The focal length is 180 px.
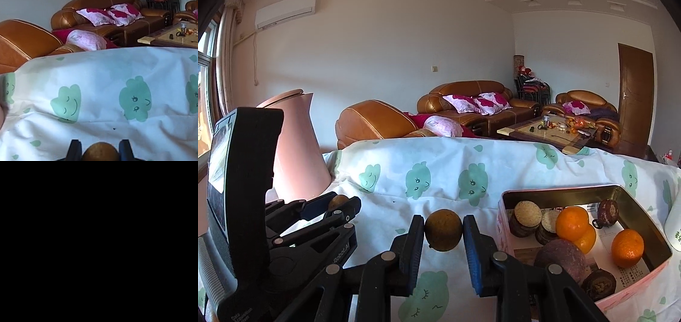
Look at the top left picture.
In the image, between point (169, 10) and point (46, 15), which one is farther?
point (169, 10)

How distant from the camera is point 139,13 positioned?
9.847 feet

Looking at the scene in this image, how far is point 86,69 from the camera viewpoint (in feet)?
0.870

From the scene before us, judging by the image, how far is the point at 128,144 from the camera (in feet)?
0.353

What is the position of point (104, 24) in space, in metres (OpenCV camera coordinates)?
(0.073, -0.718, 2.238)

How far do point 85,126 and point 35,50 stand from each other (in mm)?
881

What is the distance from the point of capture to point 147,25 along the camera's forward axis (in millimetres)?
2601

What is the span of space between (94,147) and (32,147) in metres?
0.119

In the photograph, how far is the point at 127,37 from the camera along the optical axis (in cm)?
224.2

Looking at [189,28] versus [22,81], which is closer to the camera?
[22,81]

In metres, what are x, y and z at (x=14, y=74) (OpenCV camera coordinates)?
(-0.143, -0.013, 0.283)

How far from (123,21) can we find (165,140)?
2.491 metres

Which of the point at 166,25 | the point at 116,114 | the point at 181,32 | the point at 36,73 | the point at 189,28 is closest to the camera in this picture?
the point at 116,114

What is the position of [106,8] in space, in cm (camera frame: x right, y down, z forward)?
(12.6, -118.3, 278.9)

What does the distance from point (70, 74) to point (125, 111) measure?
0.097 m

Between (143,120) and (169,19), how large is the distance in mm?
3681

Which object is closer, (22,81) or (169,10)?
(22,81)

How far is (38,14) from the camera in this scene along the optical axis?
231.0 centimetres

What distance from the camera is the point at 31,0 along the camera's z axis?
2162 mm

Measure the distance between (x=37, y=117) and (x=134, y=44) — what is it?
2.325 m

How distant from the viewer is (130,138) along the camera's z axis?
0.664 ft

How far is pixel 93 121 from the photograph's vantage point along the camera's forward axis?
0.238 m

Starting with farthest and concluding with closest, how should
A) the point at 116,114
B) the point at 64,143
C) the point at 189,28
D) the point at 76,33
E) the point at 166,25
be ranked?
the point at 166,25 → the point at 189,28 → the point at 76,33 → the point at 116,114 → the point at 64,143
